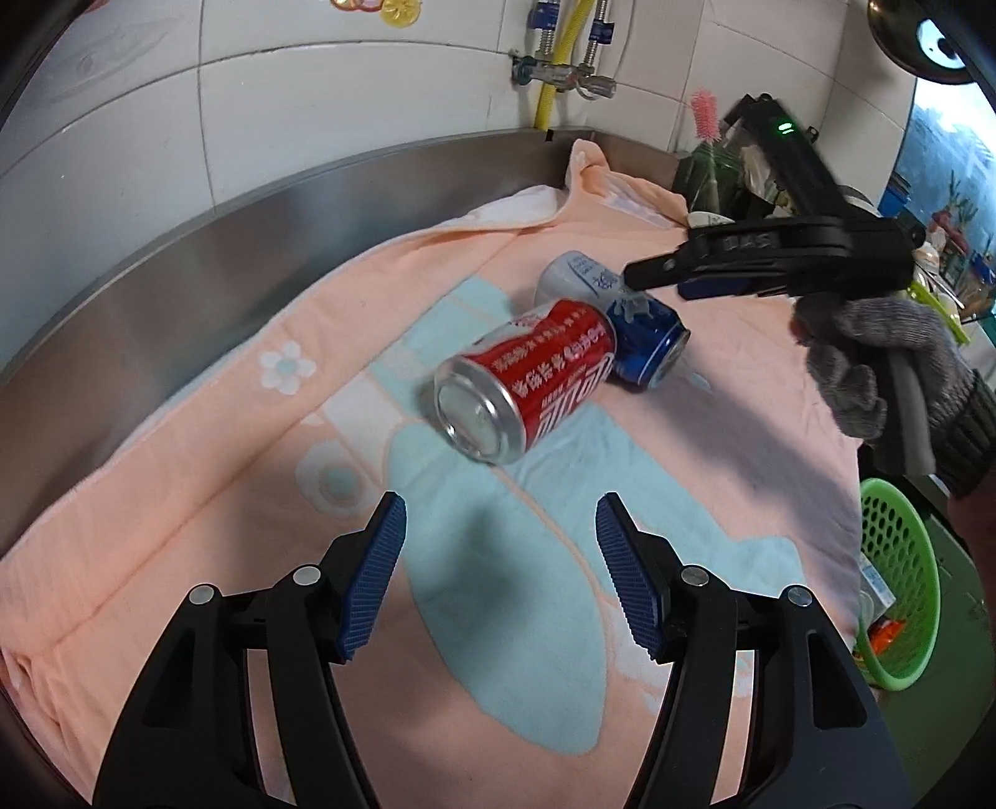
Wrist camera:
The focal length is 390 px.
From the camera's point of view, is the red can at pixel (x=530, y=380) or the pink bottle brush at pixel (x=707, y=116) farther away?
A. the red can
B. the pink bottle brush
B.
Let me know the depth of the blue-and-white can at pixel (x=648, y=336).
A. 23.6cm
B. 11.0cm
A.
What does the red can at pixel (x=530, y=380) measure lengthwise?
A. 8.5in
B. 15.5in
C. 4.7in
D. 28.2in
C.
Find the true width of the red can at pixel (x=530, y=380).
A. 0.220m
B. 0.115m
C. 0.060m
C.
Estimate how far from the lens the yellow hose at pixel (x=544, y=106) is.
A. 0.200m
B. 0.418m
B.
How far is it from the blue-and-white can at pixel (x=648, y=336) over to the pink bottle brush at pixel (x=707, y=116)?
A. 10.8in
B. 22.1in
B.
